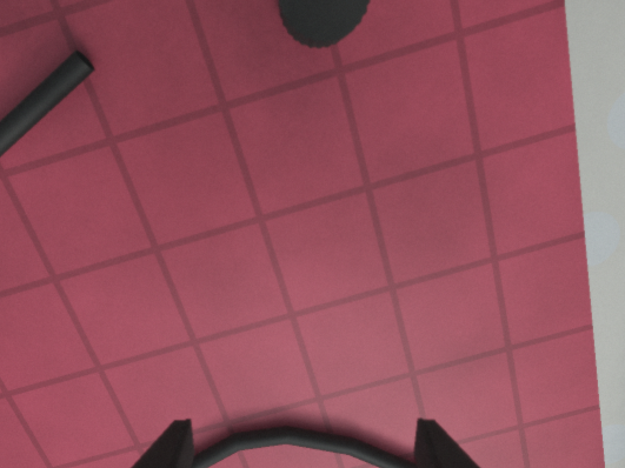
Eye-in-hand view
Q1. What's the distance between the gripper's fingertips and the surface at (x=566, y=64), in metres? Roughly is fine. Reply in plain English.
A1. The distance separating the surface at (x=566, y=64) from the fingertips is 0.13 m.

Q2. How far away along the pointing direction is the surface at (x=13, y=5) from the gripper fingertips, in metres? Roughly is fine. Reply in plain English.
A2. The approach-axis offset between the TCP and the surface at (x=13, y=5) is 0.06 m.

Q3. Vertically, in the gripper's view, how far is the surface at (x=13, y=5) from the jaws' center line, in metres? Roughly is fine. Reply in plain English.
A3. In the gripper's frame, the surface at (x=13, y=5) sits relative to its pointing line, up or down, at 0.10 m up.

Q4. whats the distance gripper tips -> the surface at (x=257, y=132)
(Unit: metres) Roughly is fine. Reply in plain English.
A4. The surface at (x=257, y=132) sits 0.09 m from the gripper's fingertips.

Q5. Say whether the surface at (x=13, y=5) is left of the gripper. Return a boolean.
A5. true

